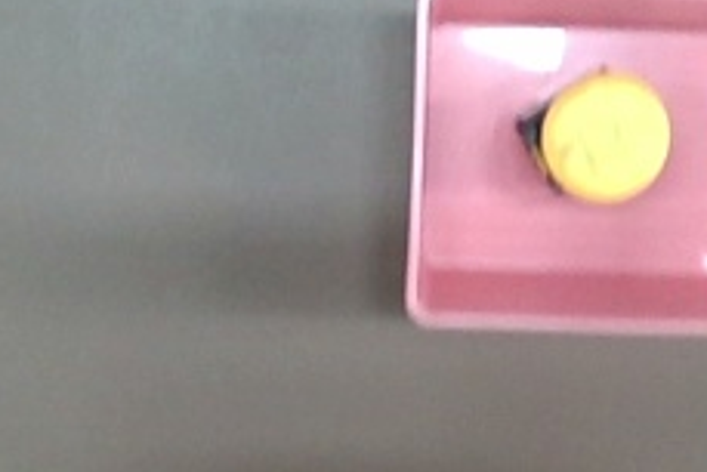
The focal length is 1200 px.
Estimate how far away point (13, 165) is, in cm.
44.2
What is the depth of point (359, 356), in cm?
46.5
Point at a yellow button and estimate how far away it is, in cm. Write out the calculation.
Position in the image: (603, 140)
Endpoints: (556, 185), (652, 89)
Apparent size = √((652 − 556)² + (185 − 89)²) = 136 px
Real size ≈ 4.0 cm
Depth = focal length × real size ÷ apparent size = 1200 × 4.0 ÷ 136 = 35.3 cm
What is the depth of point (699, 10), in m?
0.397
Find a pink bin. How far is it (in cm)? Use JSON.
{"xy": [612, 306], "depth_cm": 41.1}
